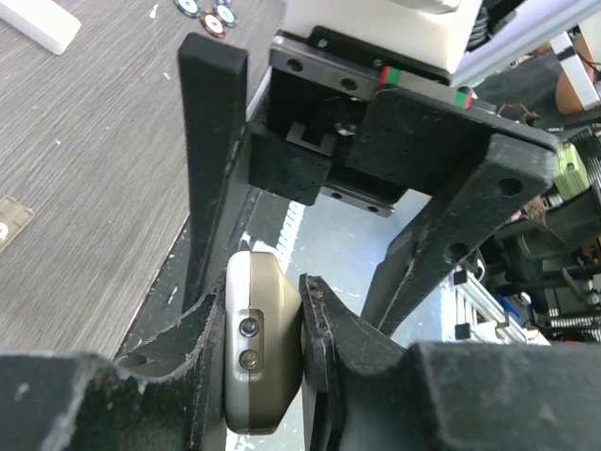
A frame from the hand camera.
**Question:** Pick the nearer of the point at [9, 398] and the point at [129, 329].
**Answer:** the point at [9, 398]

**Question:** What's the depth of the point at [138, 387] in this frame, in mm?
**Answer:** 42mm

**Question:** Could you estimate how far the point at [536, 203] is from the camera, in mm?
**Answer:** 2204mm

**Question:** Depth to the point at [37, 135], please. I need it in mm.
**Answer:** 317mm

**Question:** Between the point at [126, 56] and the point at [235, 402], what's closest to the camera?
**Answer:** the point at [235, 402]

